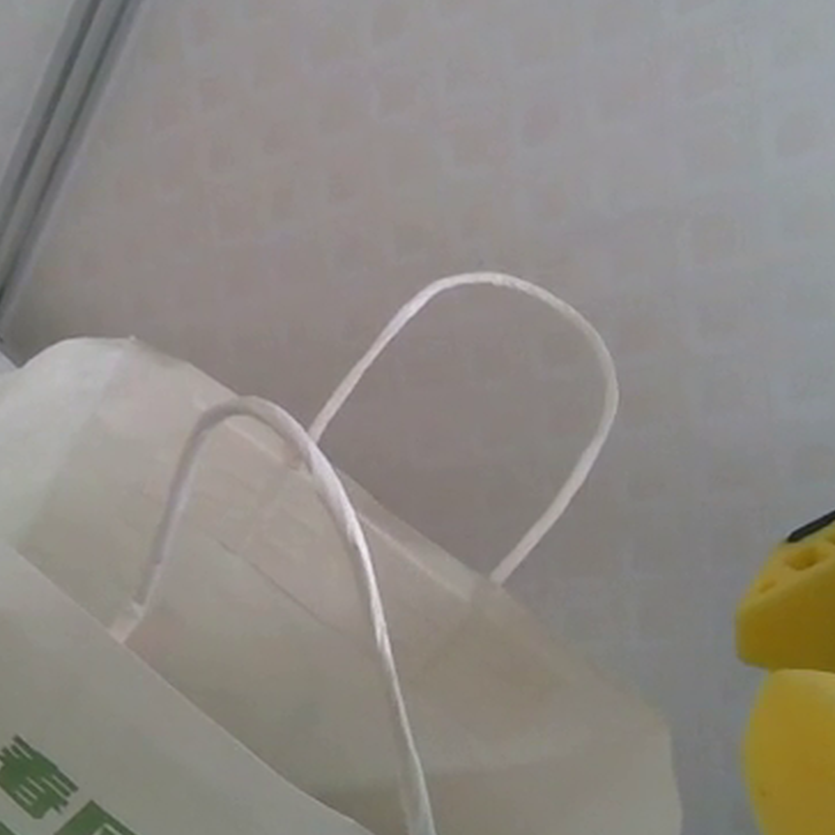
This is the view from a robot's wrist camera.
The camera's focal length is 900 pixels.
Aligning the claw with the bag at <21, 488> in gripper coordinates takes 3.6 inches to the left and 3.5 inches down.
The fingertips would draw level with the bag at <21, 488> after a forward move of 6.9 inches.
